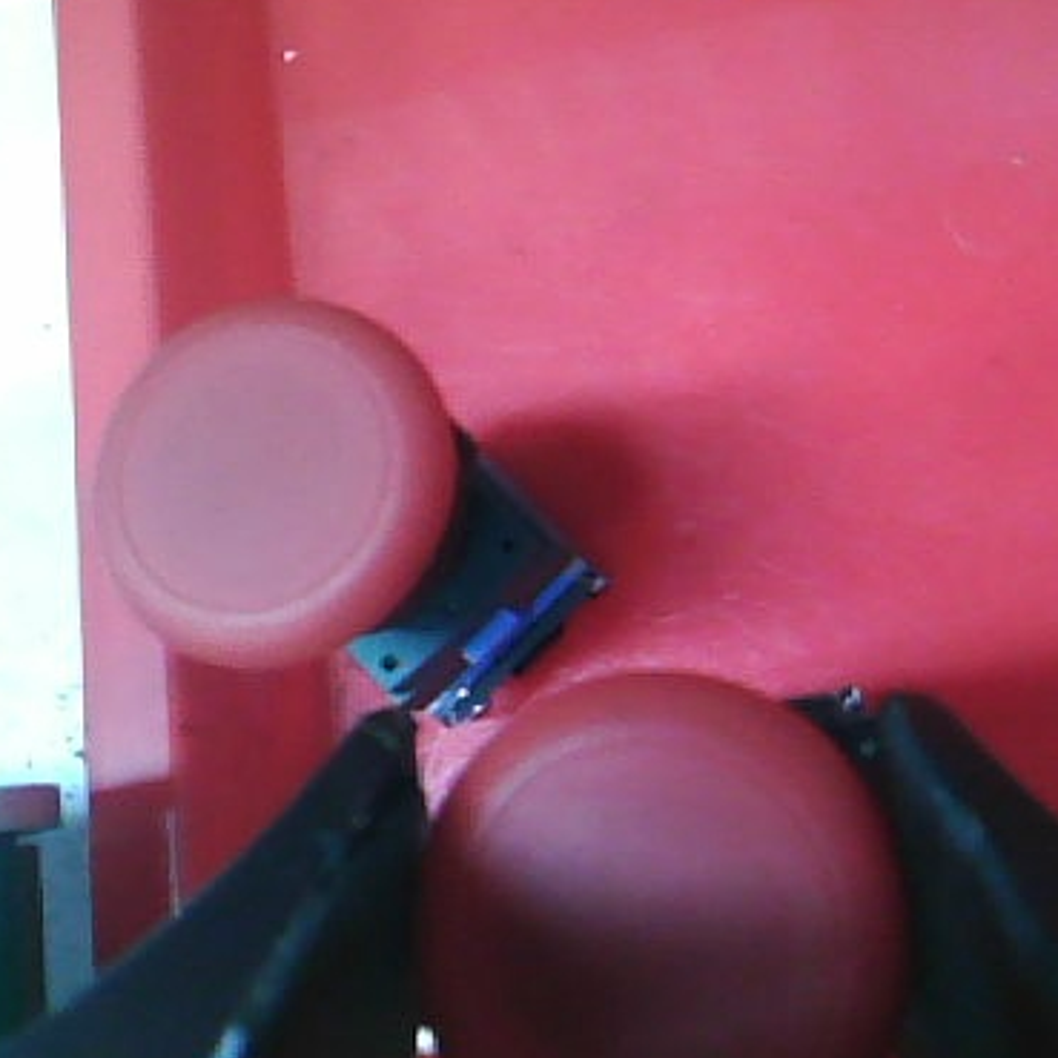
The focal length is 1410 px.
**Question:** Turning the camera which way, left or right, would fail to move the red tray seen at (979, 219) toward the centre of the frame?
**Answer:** Left.

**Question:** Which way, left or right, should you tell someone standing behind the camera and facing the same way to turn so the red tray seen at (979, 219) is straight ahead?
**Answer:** Right.

